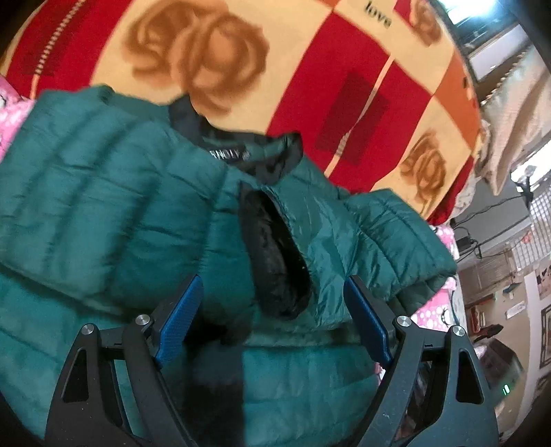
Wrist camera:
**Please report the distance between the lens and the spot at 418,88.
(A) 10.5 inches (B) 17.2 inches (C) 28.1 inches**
A

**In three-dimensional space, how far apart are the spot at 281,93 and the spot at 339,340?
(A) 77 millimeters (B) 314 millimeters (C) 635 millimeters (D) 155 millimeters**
B

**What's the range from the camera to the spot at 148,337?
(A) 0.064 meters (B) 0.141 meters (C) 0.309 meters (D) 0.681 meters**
A

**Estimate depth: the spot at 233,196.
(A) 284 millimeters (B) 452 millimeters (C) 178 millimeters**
C

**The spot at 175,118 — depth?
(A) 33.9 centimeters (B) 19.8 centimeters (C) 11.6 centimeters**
B

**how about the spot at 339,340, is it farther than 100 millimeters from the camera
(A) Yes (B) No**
A

